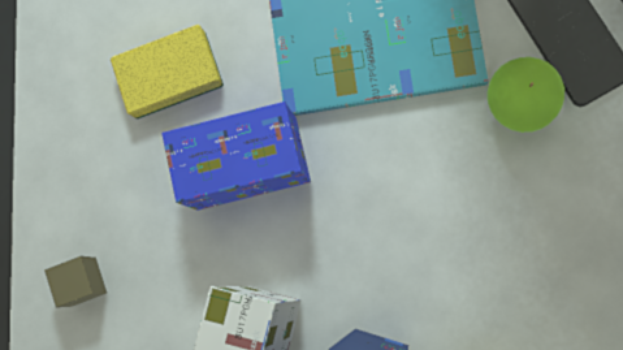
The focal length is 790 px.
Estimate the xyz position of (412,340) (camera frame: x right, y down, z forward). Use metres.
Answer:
(0.104, 0.169, 0.805)

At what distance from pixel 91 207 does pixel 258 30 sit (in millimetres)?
265

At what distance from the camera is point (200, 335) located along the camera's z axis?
671mm

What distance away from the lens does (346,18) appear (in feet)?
2.774

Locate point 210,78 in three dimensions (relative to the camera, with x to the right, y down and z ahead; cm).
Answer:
(-10.7, -10.2, 84.2)

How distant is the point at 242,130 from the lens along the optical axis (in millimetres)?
773

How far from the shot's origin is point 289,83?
843mm

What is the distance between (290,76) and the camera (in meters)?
0.844

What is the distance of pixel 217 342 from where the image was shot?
66.8cm

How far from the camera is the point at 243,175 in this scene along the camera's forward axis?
2.516ft

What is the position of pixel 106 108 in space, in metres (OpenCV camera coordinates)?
(-0.227, -0.073, 0.881)

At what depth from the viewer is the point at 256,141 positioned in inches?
30.31

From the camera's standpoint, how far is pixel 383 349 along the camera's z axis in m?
0.668
